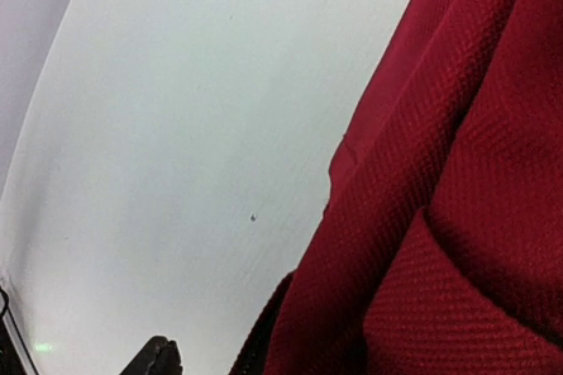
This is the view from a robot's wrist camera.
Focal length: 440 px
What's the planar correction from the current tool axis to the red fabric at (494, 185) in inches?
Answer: 1 inch to the right and 2 inches up
